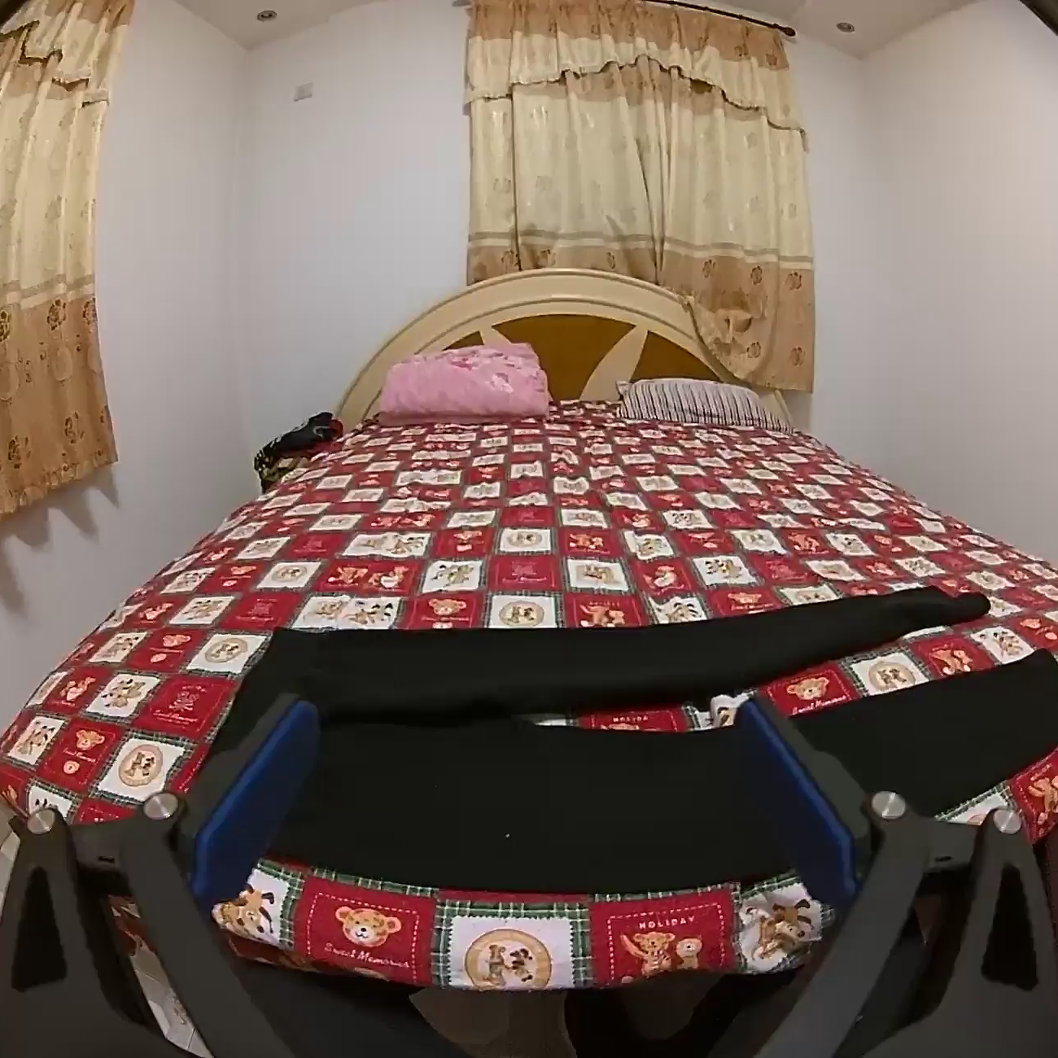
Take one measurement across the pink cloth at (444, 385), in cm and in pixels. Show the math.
Real span ≈ 56.0 cm
Edge pixels: (382, 390), (547, 378)
Apparent span = √((547 - 382)² + (390 - 378)²) = 165 px
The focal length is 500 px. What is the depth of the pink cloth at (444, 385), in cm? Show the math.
Distance = focal length × real span / apparent span = 500 × 56.0 / 165 = 169.7 cm
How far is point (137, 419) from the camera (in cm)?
128.7
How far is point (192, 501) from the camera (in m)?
1.652
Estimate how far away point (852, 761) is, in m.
0.291
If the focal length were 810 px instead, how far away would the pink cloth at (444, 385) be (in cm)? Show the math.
Distance = focal length × real span / apparent span = 810 × 56.0 / 165 = 274.9 cm
